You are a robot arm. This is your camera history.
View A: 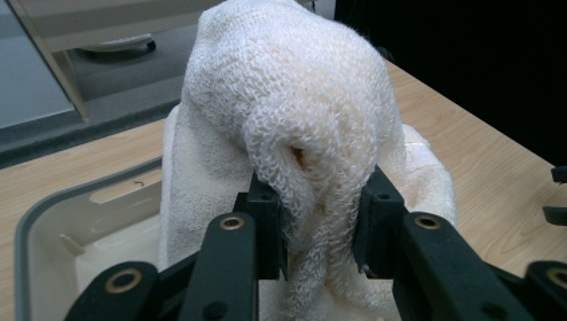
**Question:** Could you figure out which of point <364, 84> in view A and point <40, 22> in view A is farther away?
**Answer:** point <40, 22> in view A

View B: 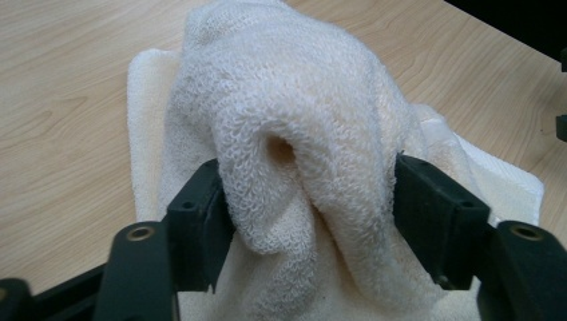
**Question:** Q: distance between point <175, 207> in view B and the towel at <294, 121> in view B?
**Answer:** 3.5 cm

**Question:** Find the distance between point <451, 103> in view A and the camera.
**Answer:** 58.3 cm

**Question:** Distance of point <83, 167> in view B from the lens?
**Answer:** 19.2 cm

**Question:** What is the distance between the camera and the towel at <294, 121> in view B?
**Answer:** 7.2 cm

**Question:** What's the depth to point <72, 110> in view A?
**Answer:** 132.4 cm

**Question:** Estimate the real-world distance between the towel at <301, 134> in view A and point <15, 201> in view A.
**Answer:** 48.2 cm

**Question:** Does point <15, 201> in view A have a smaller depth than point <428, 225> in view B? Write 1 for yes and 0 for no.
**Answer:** 0

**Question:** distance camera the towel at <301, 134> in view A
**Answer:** 7.6 cm

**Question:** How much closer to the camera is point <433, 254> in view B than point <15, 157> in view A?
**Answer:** 112.6 cm

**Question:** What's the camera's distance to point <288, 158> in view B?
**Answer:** 8.3 cm

